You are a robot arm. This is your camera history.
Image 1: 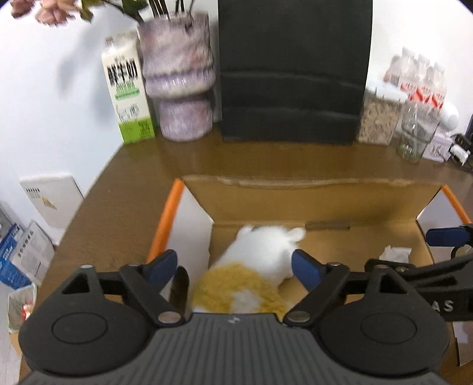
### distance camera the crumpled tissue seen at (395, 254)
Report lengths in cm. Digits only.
18.9

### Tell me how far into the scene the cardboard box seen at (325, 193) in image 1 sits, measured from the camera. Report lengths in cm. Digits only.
22.0

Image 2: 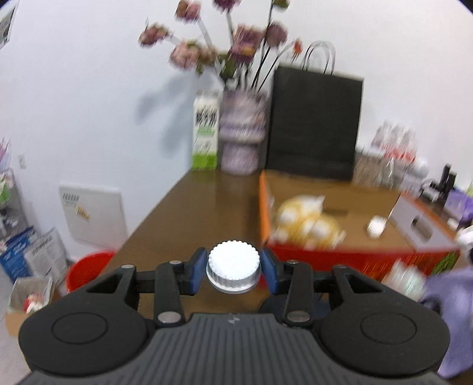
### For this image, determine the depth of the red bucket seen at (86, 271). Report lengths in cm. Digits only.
84.6

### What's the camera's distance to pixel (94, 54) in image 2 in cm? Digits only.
62.7

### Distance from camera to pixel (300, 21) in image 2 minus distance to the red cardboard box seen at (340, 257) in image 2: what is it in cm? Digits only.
31.9

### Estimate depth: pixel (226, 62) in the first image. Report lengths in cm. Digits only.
31.5

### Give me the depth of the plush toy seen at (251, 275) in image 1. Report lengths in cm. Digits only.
15.6

